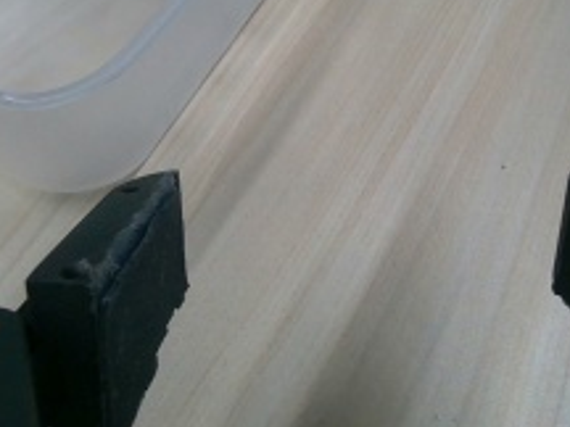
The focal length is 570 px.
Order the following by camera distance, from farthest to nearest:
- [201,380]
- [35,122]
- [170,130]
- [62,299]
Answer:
[170,130] > [201,380] > [35,122] > [62,299]

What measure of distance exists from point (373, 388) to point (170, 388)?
0.157ft

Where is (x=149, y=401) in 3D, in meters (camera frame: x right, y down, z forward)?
(-0.031, 0.043, 0.136)

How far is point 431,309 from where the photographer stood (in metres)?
0.15

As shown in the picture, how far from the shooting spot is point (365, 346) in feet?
0.47

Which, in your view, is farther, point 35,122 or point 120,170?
point 120,170

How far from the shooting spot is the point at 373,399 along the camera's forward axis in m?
0.14

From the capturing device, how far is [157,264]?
0.08 meters

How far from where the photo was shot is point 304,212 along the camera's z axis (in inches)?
6.31

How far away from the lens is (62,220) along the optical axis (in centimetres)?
15.6

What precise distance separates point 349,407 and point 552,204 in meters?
0.09

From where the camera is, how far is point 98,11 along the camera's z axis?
0.624ft

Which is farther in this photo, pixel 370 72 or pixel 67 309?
pixel 370 72

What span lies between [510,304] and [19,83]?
0.16 metres

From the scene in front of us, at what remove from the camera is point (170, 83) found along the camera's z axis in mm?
147

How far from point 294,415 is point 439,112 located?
10.1 cm

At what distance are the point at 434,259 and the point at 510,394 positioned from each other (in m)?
0.04

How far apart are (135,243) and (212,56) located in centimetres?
10.9

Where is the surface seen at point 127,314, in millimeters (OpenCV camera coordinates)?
(-19, 13, 73)

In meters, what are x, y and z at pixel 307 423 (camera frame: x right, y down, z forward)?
(0.005, 0.048, 0.135)

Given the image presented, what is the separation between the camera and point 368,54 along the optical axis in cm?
18.8

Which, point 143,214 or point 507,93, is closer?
point 143,214

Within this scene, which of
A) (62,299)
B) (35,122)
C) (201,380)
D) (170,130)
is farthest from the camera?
(170,130)
